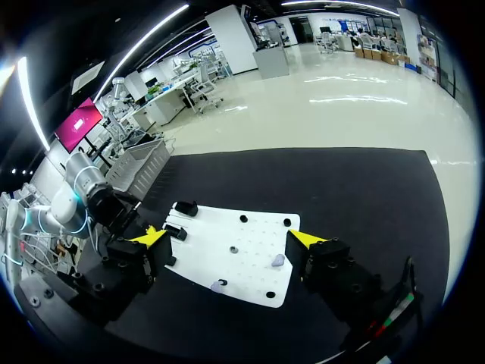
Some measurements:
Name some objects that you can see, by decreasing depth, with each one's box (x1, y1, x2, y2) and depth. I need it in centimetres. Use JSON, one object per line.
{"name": "green potted plant", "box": [148, 86, 160, 95], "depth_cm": 345.9}
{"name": "gray cabinet", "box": [146, 90, 184, 125], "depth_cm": 332.9}
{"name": "white office chair", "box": [191, 63, 224, 114], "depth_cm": 289.4}
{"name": "gray plastic crate", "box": [106, 140, 170, 201], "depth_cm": 49.8}
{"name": "black plastic clip", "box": [174, 201, 199, 217], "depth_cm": 32.8}
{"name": "black plastic clip", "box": [164, 224, 187, 241], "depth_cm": 28.8}
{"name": "white perforated board", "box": [166, 206, 300, 308], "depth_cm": 25.6}

